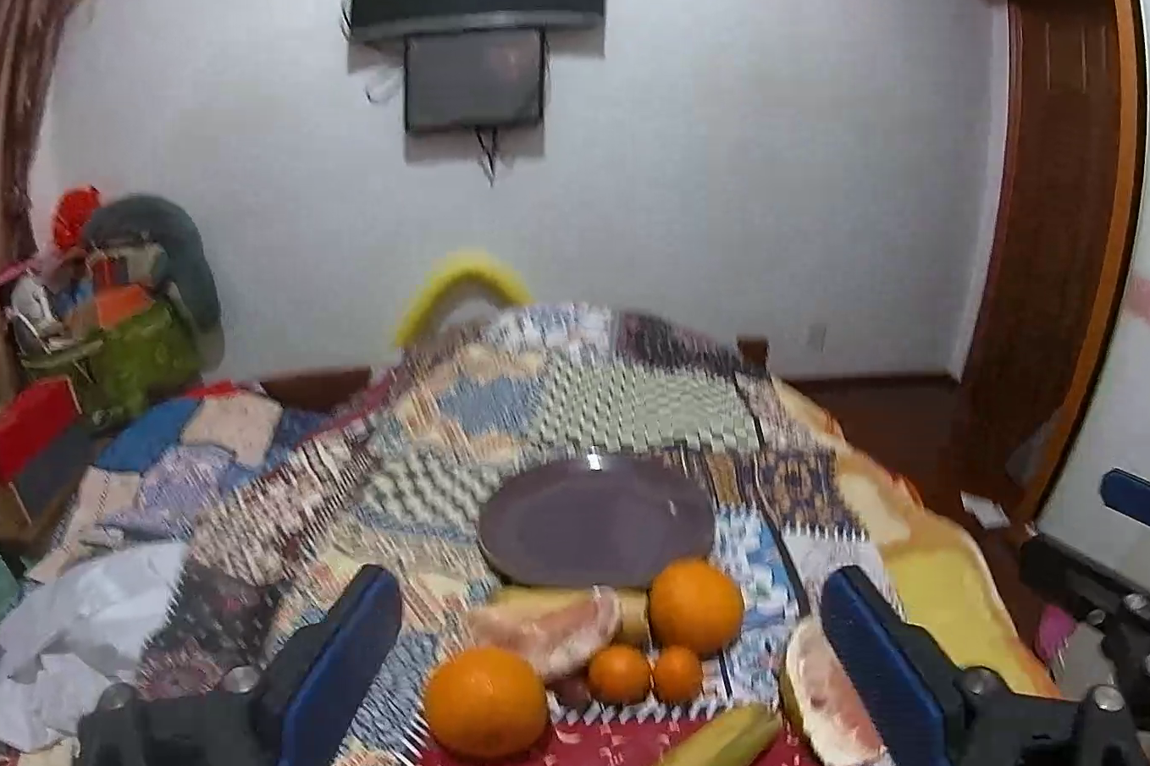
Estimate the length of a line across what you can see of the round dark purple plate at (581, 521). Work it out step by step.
True size ≈ 19.3 cm
Opposite edges: (479, 519), (714, 522)
Size in pixels = sqrt((714 - 479)^2 + (522 - 519)^2) = 235 px
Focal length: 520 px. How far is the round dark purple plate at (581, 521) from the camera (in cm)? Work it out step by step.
Distance = focal length * true size / size in pixels = 520 * 19.3 / 235 = 42.7 cm
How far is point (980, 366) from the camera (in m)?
1.867
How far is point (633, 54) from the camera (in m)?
1.255
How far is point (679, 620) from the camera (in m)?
0.300
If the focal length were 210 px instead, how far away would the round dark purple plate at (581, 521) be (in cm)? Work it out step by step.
Distance = focal length * true size / size in pixels = 210 * 19.3 / 235 = 17.2 cm
